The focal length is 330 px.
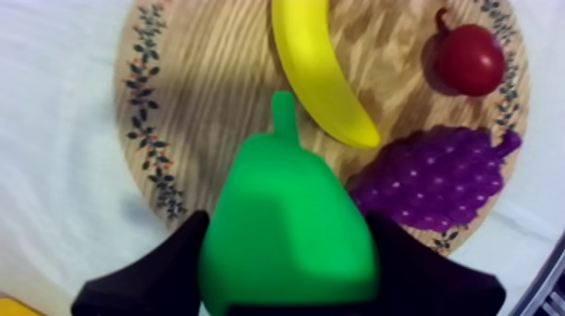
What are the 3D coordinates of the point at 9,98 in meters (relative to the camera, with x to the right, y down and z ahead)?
(-0.248, -0.056, 0.214)

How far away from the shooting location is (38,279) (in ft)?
0.880

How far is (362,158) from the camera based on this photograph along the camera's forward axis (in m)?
0.241

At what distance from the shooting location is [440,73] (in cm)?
20.4

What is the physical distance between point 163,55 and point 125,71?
0.099 feet

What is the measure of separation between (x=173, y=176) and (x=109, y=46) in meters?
0.111

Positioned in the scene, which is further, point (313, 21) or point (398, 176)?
point (398, 176)

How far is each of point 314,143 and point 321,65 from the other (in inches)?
2.70

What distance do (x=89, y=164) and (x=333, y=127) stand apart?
19.6 centimetres

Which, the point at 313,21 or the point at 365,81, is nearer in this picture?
the point at 313,21

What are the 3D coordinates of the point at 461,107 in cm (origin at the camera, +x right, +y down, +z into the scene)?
(14.3, -4.2, 22.9)

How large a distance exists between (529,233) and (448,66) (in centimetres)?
22.2

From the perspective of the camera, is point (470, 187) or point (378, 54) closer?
point (470, 187)

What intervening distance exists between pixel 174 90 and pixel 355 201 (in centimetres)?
15.0

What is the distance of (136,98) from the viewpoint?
0.211 m

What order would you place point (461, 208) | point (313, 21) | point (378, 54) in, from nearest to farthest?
point (313, 21)
point (461, 208)
point (378, 54)

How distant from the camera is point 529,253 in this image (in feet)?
0.906

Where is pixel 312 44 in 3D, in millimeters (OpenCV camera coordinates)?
(17, -67, 178)

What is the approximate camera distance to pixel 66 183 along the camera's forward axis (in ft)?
0.784

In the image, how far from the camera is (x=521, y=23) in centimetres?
21.0

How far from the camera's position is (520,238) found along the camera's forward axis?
0.270 metres

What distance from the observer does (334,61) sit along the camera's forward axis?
0.185m

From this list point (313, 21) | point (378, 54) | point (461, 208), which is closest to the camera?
point (313, 21)
